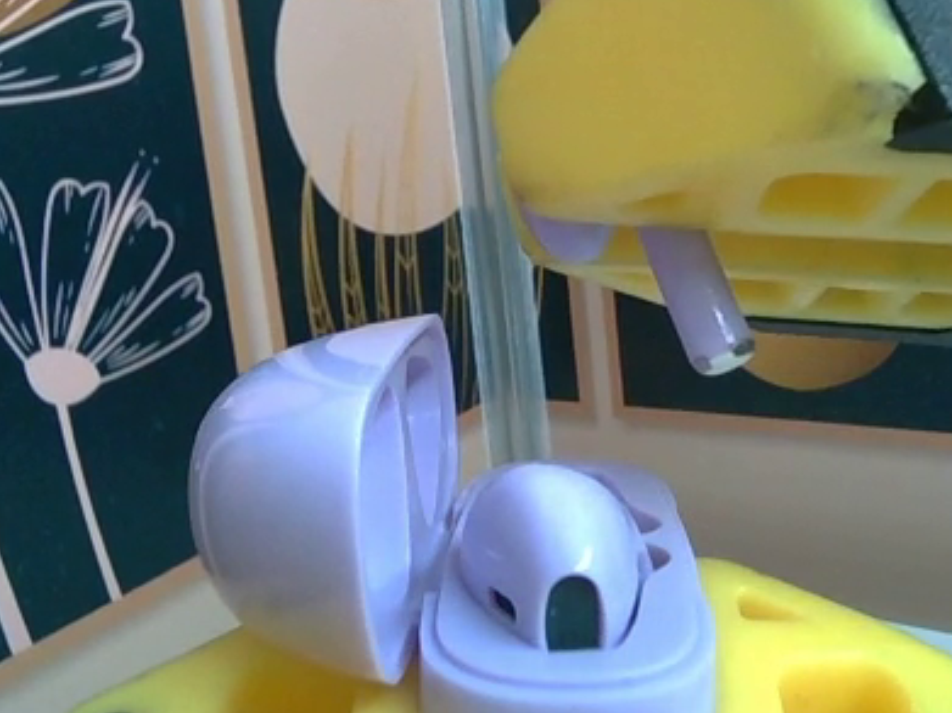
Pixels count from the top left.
From the image, the width of the earbud at pixel 551,548 is estimated at 1.3cm.
